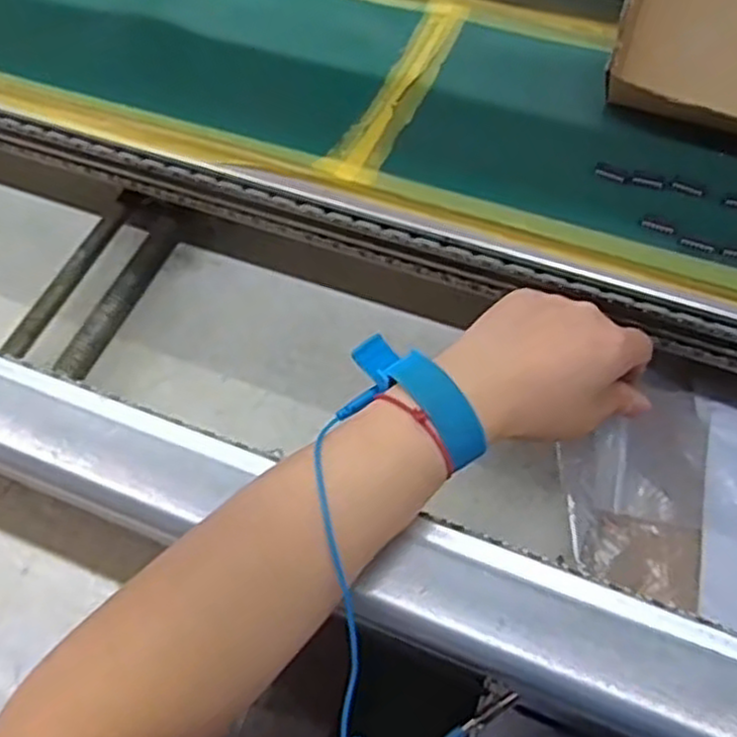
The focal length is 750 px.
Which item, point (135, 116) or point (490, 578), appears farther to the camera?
point (135, 116)

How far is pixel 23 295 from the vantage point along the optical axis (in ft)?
1.93

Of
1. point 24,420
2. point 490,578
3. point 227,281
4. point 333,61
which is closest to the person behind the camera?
point 490,578

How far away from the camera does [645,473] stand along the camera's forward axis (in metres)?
0.43

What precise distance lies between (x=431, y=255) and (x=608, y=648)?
0.758 ft

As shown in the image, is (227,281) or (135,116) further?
(227,281)

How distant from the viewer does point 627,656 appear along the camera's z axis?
1.011ft

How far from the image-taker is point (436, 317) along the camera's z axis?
519 millimetres

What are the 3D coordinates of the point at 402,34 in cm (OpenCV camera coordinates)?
(2.5, -23.2, 49.8)

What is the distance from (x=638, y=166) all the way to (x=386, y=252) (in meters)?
0.16

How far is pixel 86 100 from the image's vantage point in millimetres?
492

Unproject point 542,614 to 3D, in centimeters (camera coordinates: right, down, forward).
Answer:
(7.5, 10.1, 32.1)

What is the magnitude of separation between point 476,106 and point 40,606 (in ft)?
1.59

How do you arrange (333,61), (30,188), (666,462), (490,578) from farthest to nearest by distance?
(30,188)
(333,61)
(666,462)
(490,578)

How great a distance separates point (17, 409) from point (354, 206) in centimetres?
20.7

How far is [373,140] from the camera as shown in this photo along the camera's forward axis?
0.45m

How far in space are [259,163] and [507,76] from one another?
0.17m

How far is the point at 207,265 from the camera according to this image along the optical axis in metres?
0.57

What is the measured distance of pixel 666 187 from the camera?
408 millimetres

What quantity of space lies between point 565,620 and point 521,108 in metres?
0.30

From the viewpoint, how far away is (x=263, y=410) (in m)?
0.51

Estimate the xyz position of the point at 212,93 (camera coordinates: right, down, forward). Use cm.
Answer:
(-10.4, -19.0, 51.0)

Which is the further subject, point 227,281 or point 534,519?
point 227,281
